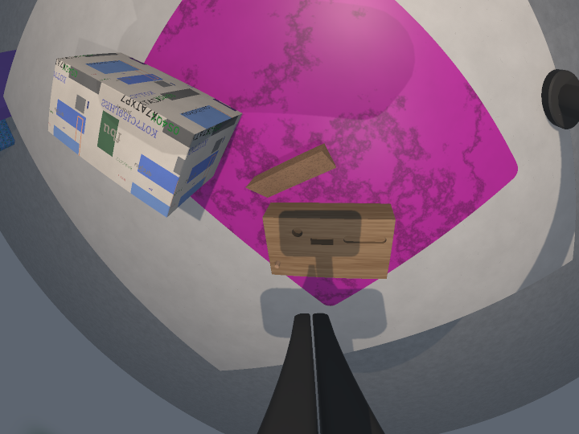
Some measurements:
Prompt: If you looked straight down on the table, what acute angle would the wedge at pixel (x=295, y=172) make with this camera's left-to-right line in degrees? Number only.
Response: 29

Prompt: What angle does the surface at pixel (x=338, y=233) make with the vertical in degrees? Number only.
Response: 89

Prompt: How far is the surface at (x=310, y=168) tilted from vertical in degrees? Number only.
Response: 43

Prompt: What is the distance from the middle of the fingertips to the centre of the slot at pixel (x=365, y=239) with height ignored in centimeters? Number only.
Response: 12

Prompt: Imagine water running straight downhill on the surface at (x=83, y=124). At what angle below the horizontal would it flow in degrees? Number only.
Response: 0

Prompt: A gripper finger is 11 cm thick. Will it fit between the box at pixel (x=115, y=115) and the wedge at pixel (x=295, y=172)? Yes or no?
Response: No

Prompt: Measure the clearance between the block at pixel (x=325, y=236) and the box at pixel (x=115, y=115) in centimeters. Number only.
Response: 10

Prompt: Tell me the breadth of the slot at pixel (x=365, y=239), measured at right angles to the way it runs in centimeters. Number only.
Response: 1

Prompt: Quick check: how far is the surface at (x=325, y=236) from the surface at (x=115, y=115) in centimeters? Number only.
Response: 31

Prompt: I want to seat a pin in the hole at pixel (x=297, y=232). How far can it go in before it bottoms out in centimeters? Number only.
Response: 1

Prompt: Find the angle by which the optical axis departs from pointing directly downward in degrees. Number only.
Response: 32

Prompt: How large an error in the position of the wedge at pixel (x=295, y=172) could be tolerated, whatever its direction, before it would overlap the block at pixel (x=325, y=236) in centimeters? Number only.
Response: 1

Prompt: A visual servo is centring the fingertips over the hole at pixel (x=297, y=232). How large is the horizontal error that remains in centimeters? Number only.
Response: 12

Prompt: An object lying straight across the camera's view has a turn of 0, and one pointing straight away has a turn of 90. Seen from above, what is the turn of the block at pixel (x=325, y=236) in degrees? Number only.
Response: 5

